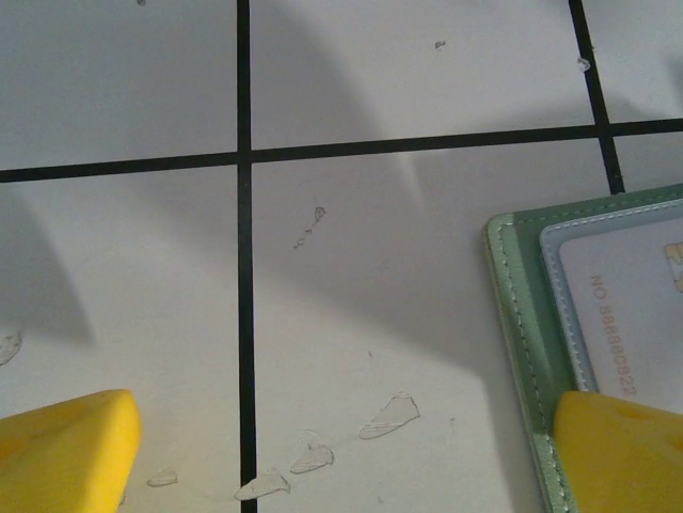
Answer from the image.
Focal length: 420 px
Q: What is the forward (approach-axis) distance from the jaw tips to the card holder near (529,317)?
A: 0.6 inches
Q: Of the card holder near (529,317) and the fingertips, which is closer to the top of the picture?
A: the card holder near (529,317)
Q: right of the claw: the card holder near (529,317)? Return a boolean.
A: true
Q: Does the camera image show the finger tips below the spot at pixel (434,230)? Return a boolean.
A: true
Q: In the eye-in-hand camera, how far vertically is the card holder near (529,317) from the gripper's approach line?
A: 0.6 inches up
